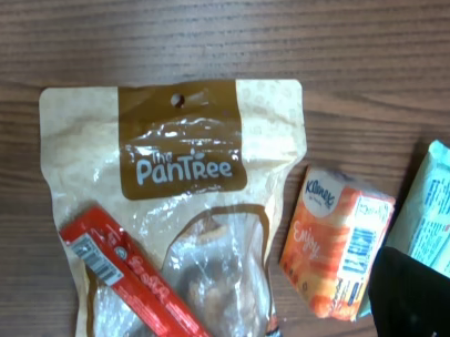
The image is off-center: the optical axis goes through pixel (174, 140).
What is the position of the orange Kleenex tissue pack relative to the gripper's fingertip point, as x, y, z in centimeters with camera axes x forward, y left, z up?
(9.5, -9.0, -0.4)

